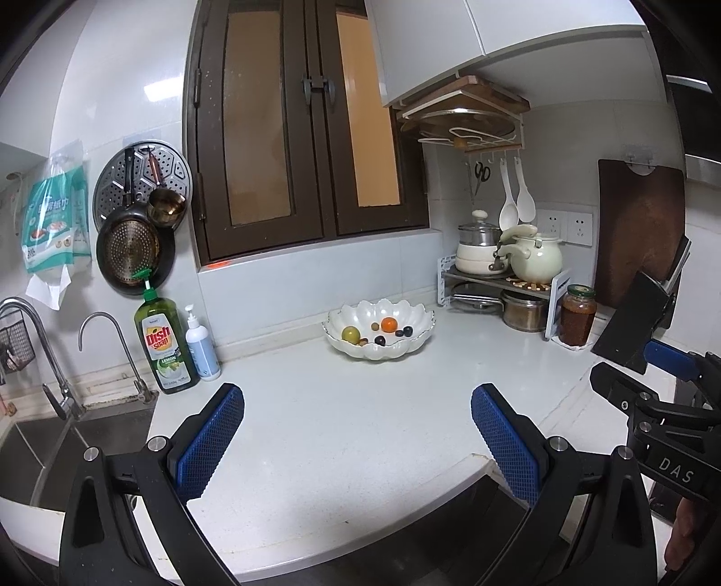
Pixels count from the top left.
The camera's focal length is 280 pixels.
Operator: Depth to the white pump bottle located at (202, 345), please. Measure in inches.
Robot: Somewhere near 22.0 in.
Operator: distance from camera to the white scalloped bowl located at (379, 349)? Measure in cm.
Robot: Somewhere near 57.0 cm.
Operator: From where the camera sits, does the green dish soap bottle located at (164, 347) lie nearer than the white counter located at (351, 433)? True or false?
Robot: false
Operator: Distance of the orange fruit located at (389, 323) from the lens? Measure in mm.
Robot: About 736 mm.
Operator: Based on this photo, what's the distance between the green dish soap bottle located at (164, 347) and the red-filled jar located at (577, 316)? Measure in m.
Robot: Just about 0.962 m.
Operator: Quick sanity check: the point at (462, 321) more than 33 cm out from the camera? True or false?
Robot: true
